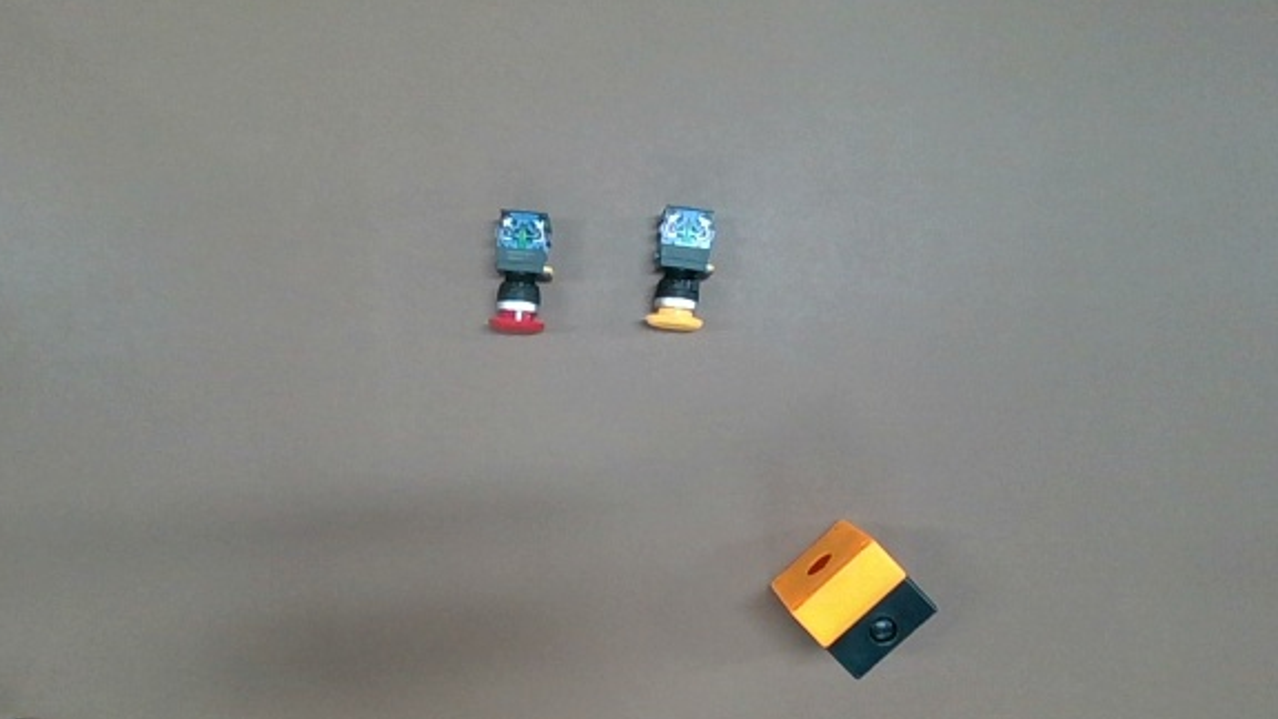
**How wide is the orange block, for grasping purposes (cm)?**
7.1

